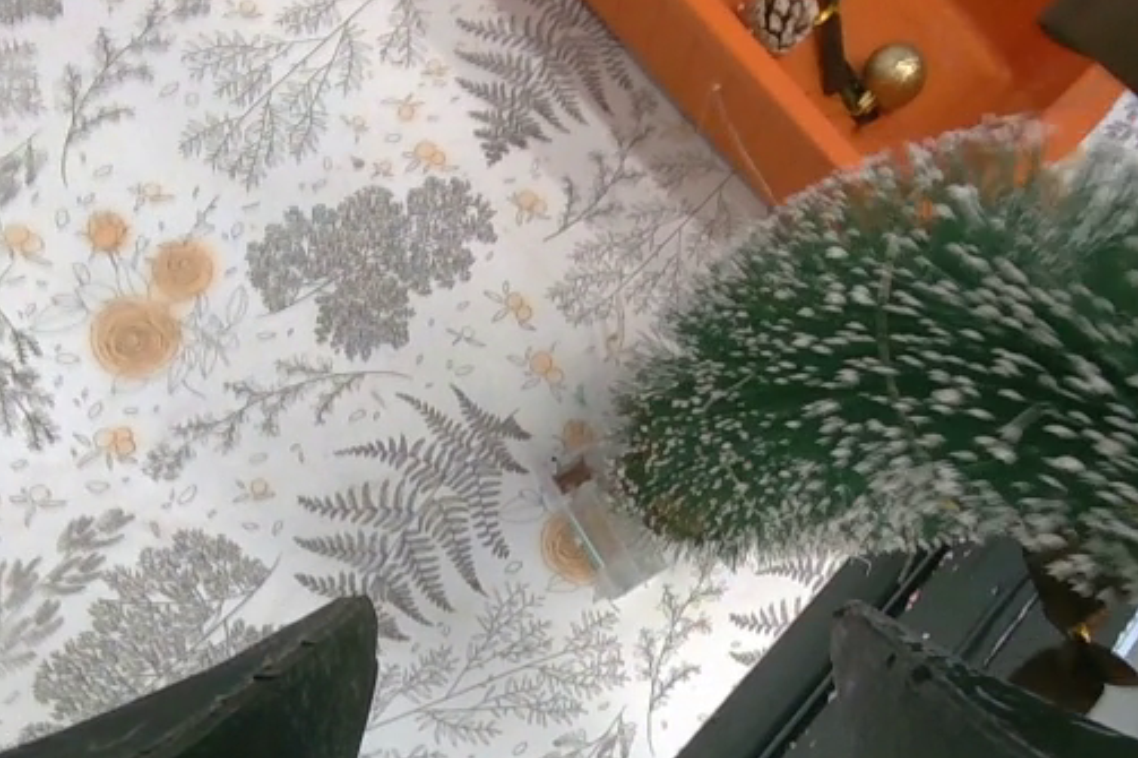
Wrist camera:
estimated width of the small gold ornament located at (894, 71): 3 cm.
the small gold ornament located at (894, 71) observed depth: 53 cm.
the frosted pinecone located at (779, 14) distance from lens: 51 cm.
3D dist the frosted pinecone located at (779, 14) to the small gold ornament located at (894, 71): 8 cm.
